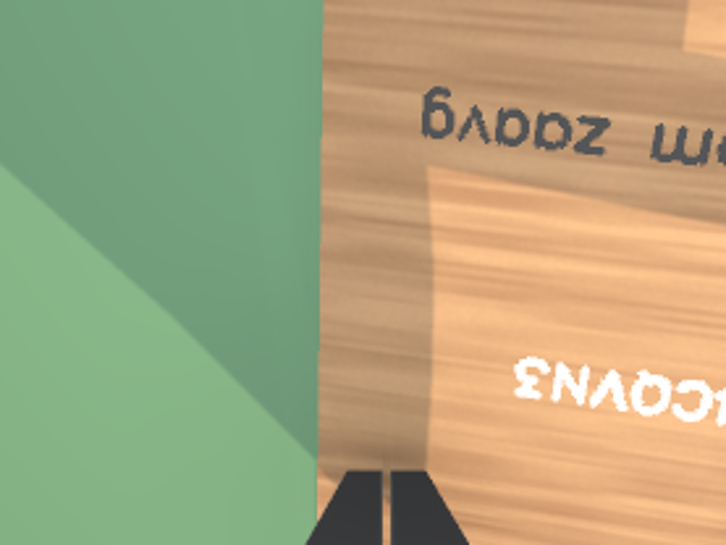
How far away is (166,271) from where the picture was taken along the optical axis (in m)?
0.128

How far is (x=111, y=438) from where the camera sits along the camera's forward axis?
14.3cm

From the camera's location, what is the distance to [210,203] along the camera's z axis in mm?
122

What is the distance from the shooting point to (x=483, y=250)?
0.115 meters

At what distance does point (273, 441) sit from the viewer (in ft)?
0.449

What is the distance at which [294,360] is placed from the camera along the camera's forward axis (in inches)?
5.10

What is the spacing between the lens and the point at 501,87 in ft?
0.347

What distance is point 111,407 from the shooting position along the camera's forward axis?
5.54 inches
